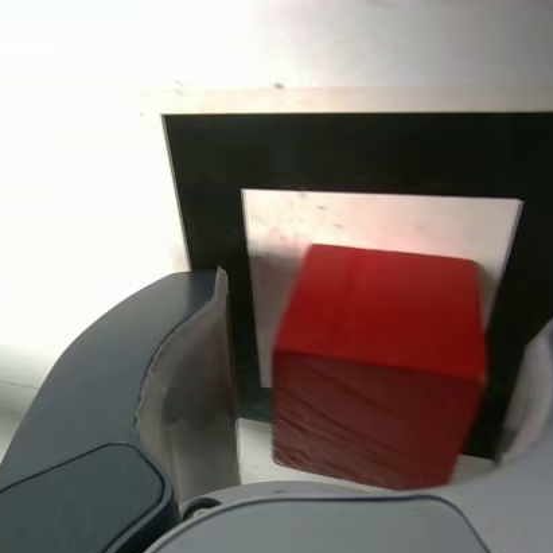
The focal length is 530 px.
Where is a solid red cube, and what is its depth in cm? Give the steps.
Location: (380, 357)
Edge pixels: (274, 358), (483, 379)
Apparent size = sqrt((483 - 274)**2 + (379 - 358)**2) = 210 px
True size ~ 3.9 cm
Distance = focal length * true size / apparent size = 530 * 3.9 / 210 = 9.8 cm
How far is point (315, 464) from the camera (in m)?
0.122
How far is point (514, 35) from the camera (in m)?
0.093
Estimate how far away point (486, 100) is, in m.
0.100
